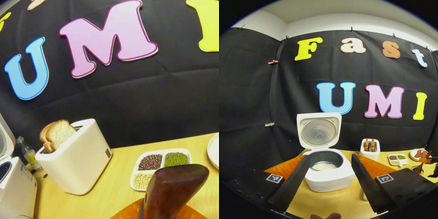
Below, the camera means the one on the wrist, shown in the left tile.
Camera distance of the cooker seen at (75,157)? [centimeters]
The camera is 37.2 centimeters from the cooker seen at (75,157).
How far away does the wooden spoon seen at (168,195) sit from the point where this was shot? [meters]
It's 0.061 meters away.
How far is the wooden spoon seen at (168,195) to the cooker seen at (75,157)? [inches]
Looks like 13.6 inches.
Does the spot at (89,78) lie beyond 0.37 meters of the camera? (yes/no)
Yes
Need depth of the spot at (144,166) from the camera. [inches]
Approximately 14.8 inches.
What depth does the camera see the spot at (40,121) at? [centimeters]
77.7 centimeters.
